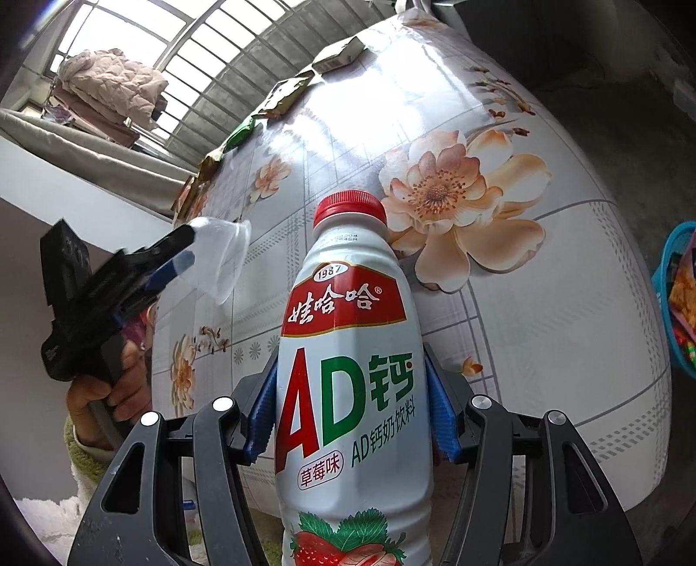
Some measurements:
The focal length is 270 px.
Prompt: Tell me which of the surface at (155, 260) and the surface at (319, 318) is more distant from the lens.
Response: the surface at (155, 260)

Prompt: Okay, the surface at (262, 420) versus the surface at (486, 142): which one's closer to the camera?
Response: the surface at (262, 420)

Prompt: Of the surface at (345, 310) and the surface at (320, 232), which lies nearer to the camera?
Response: the surface at (345, 310)

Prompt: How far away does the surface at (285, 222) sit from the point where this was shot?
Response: ~22.3 centimeters

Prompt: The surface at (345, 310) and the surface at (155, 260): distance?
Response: ~15.9 centimeters

